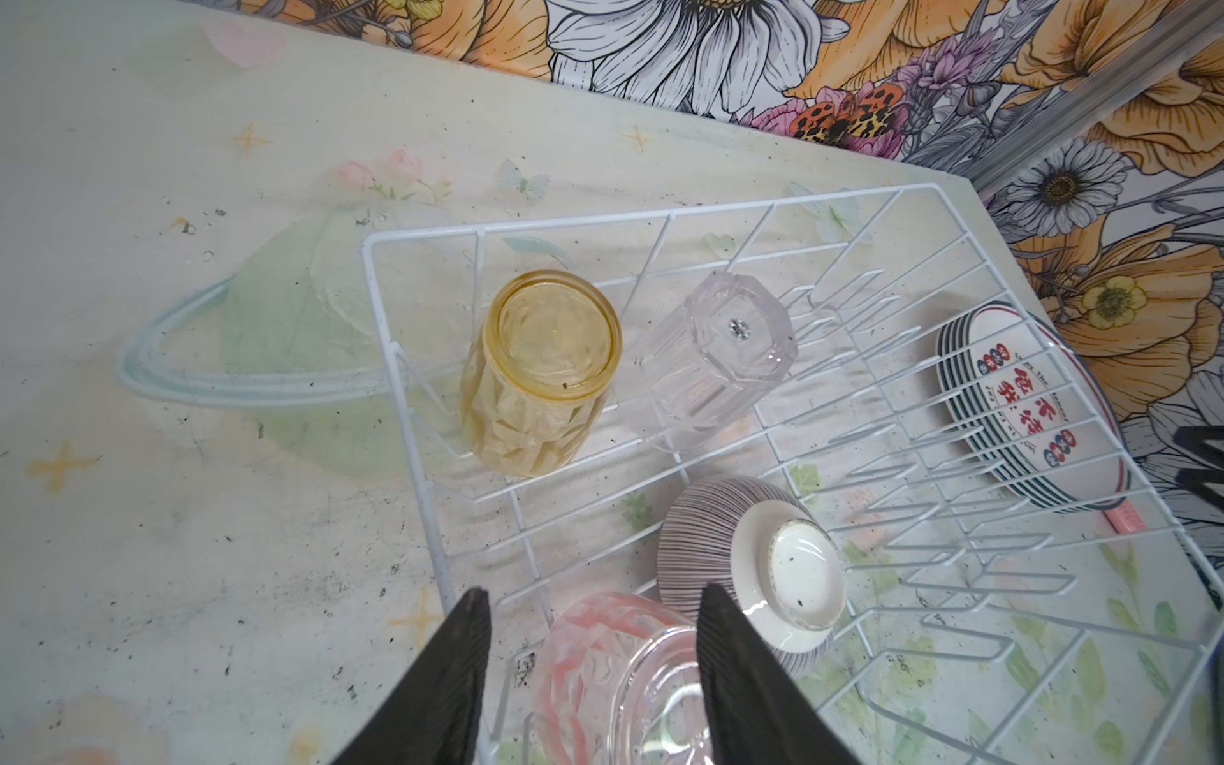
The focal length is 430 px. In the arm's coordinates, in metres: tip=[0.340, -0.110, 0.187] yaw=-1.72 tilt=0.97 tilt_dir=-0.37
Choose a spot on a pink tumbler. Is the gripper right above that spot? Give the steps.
Pink tumbler: pixel (616, 676)
Going straight down, the gripper lands at: (498, 608)
Offset right in the image ≈ 0.030 m
Offset up in the image ≈ -0.020 m
Image right, in the arm's axes = (cos(yaw), sin(yaw)) = (cos(-1.72), sin(-1.72)) = (-0.149, -0.989)
Image up, in the arm's axes = (-sin(yaw), cos(yaw)) = (0.989, -0.149)
Move = offset right × image right + offset up × image up = 0.030 × (-0.149, -0.989) + (-0.020) × (0.989, -0.149) = (-0.024, -0.027) m
New position = tip + move = (0.340, -0.110) + (-0.024, -0.027) = (0.316, -0.137) m
Length of the move = √((-0.024)² + (-0.027)²) = 0.036 m
Lined up (within 0.02 m)? 0.036 ≥ 0.02, so no
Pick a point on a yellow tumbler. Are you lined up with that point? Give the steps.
Yellow tumbler: pixel (542, 370)
Going straight down, the gripper lands at: (498, 608)
Offset right in the image ≈ -0.003 m
Offset up in the image ≈ 0.085 m
Image right, in the arm's axes = (cos(yaw), sin(yaw)) = (cos(-1.72), sin(-1.72)) = (-0.149, -0.989)
Image up, in the arm's axes = (-sin(yaw), cos(yaw)) = (0.989, -0.149)
Move = offset right × image right + offset up × image up = -0.003 × (-0.149, -0.989) + 0.085 × (0.989, -0.149) = (0.085, -0.010) m
New position = tip + move = (0.340, -0.110) + (0.085, -0.010) = (0.425, -0.120) m
Length of the move = √(0.085² + (-0.010)²) = 0.086 m
Lined up (within 0.02 m)? 0.086 ≥ 0.02, so no
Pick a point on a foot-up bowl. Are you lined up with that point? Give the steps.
Foot-up bowl: pixel (748, 563)
Going straight down, the gripper lands at: (498, 608)
Offset right in the image ≈ 0.118 m
Offset up in the image ≈ 0.018 m
Image right, in the arm's axes = (cos(yaw), sin(yaw)) = (cos(-1.72), sin(-1.72)) = (-0.149, -0.989)
Image up, in the arm's axes = (-sin(yaw), cos(yaw)) = (0.989, -0.149)
Move = offset right × image right + offset up × image up = 0.118 × (-0.149, -0.989) + 0.018 × (0.989, -0.149) = (0.000, -0.119) m
New position = tip + move = (0.340, -0.110) + (0.000, -0.119) = (0.340, -0.229) m
Length of the move = √(0.000² + (-0.119)²) = 0.119 m
Lined up (within 0.02 m)? 0.119 ≥ 0.02, so no
